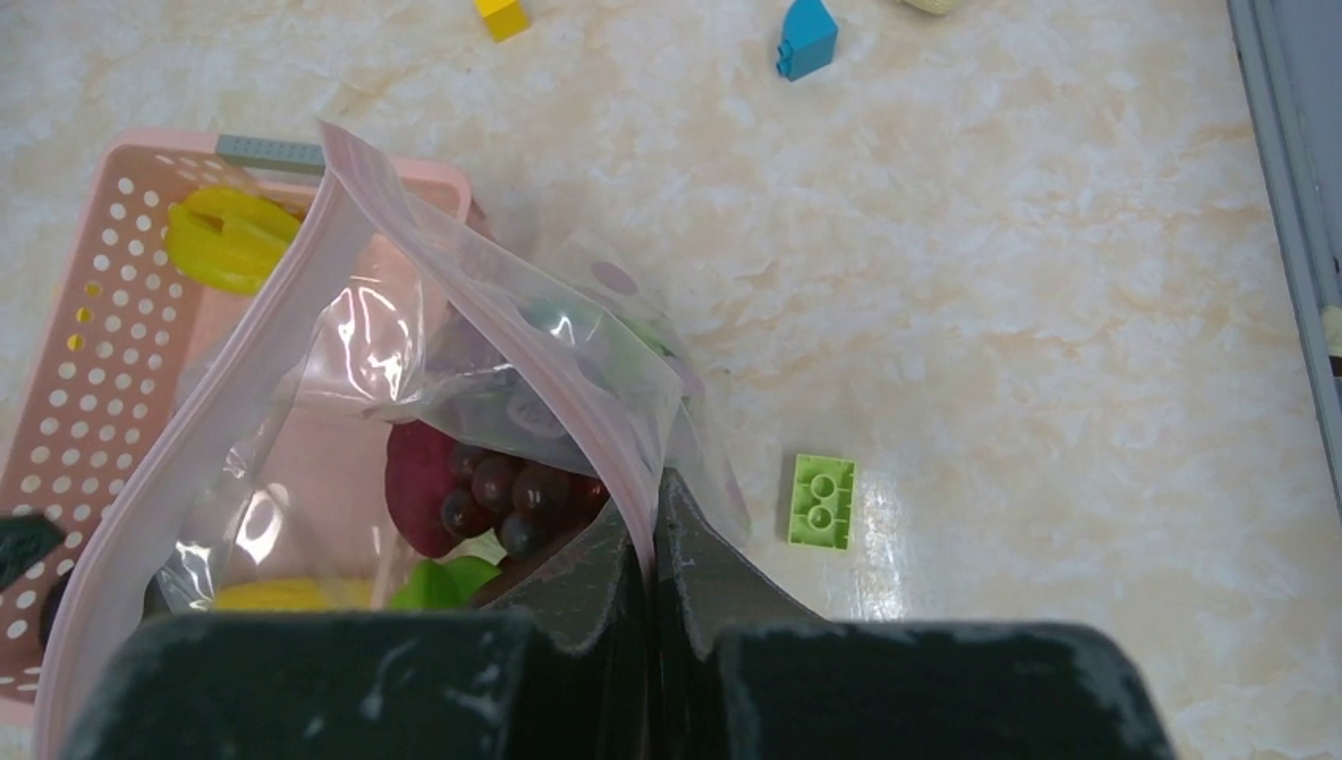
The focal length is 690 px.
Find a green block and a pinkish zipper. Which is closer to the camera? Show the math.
Green block: at (822, 502), depth ≈ 36.4 cm
Pinkish zipper: at (610, 428), depth ≈ 11.1 cm
Comparison: 11.1 < 36.4
Closer to the camera: pinkish zipper
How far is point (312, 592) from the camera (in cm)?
37.2
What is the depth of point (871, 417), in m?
0.383
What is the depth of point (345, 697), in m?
0.030
